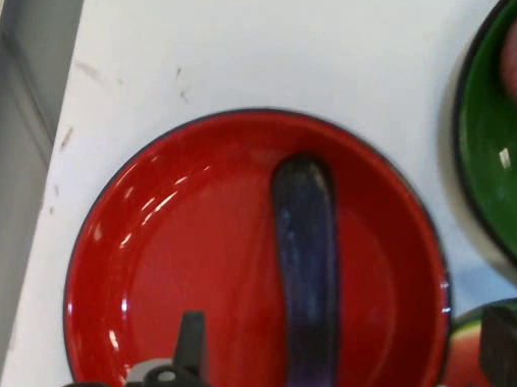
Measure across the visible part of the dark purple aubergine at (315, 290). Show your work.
Real span ≈ 3.2 cm
Opposite edges: (284, 293), (339, 289)
Apparent span = √((339 - 284)² + (293 - 289)²) = 55 px
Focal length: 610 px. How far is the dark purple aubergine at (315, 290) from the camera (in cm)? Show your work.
Depth = focal length × real span / apparent span = 610 × 3.2 / 55 = 35.5 cm
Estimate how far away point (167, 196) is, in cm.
43.3
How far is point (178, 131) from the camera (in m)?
0.404
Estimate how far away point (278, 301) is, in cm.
40.2
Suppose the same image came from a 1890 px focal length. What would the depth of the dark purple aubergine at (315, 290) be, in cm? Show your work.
Depth = focal length × real span / apparent span = 1890 × 3.2 / 55 = 110.0 cm
